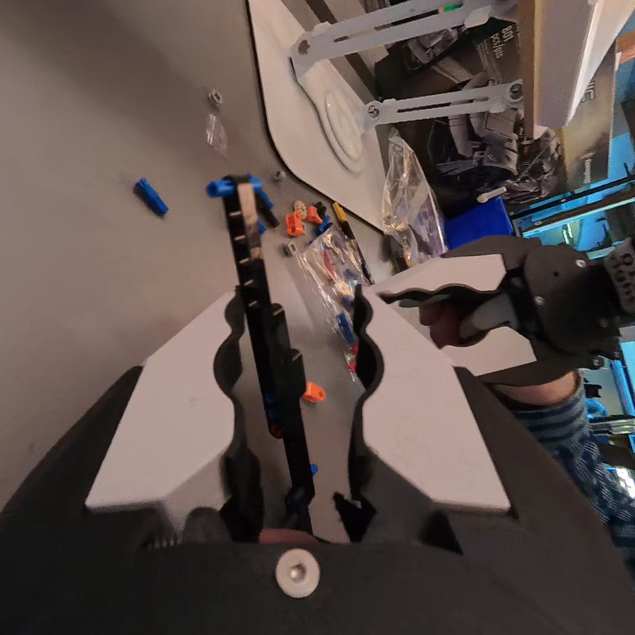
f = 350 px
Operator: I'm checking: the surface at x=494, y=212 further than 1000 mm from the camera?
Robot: Nope
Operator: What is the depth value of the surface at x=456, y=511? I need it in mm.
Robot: 61
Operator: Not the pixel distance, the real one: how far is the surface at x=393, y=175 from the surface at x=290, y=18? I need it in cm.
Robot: 17.0
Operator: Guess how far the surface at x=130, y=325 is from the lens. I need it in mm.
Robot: 131
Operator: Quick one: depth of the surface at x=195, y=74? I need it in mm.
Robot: 196
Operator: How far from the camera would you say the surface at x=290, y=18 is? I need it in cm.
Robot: 31.2
